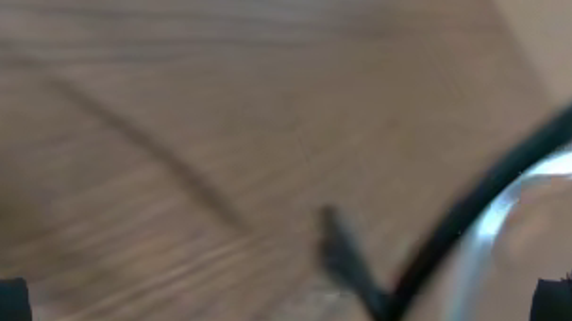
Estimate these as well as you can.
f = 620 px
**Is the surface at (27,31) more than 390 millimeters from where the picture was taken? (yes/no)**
no

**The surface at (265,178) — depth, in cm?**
I'd say 33.4 centimeters.

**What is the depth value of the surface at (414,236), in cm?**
The surface at (414,236) sits about 40.3 centimeters away.

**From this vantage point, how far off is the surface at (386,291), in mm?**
360 millimeters or so.

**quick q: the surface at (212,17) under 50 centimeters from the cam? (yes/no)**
yes

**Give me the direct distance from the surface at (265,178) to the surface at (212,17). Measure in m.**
It comes to 0.103 meters.

